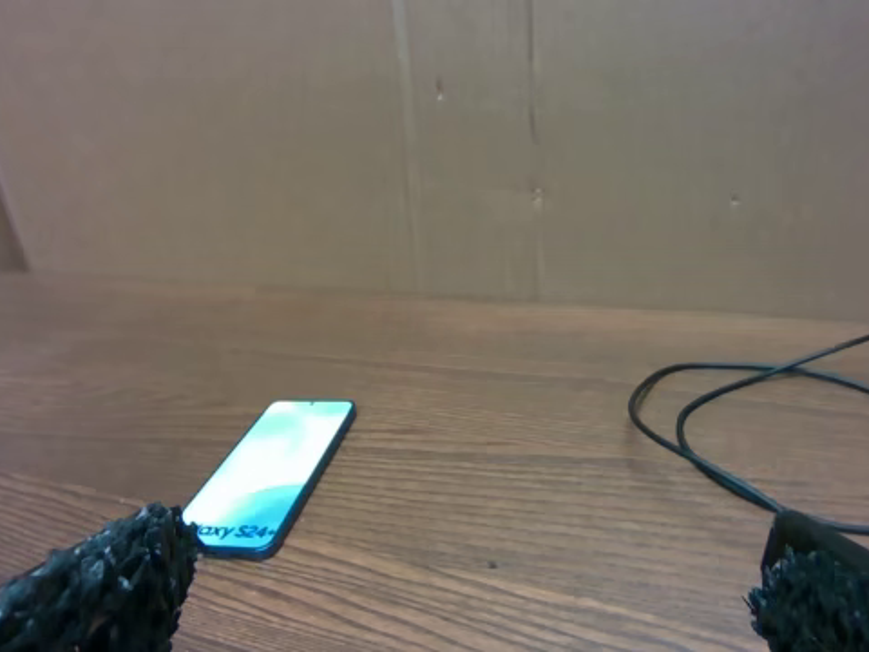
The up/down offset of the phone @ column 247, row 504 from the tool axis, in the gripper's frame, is 0.191 m down.
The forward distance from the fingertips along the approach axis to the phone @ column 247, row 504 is 0.221 m.
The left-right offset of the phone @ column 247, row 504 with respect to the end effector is 0.152 m left.
